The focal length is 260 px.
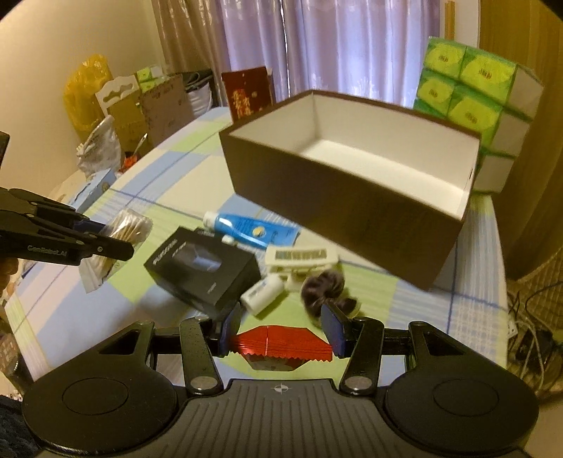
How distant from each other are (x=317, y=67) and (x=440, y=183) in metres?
1.226

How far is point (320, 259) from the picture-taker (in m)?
0.304

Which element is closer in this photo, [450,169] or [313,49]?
[450,169]

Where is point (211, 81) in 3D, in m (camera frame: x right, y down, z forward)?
(-0.454, -1.060, 1.441)

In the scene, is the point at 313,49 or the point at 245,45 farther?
the point at 245,45

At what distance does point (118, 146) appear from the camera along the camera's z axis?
107.4cm

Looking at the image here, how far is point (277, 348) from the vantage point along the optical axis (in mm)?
107

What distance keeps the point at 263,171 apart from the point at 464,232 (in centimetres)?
31.4

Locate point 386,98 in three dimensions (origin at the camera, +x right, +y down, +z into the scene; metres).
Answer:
(0.582, -0.801, 1.207)

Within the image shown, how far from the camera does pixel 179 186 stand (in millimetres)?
491

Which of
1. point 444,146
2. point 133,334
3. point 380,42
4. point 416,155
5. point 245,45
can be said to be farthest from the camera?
point 245,45

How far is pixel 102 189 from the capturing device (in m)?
0.741

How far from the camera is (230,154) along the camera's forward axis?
373 mm

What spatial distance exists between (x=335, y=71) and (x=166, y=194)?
128.6 cm

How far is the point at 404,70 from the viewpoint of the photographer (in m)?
1.031

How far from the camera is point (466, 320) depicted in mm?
245

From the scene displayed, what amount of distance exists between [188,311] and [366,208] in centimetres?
23.9

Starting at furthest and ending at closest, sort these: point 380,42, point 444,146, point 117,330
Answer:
point 380,42 > point 444,146 > point 117,330

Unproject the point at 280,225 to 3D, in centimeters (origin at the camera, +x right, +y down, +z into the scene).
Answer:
(-0.1, -2.5, 37.1)

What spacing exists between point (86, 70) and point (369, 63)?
5.433 ft

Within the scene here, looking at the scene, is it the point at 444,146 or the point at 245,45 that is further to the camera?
the point at 245,45

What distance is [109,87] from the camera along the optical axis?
1107 mm

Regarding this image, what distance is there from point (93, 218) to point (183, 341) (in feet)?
1.796
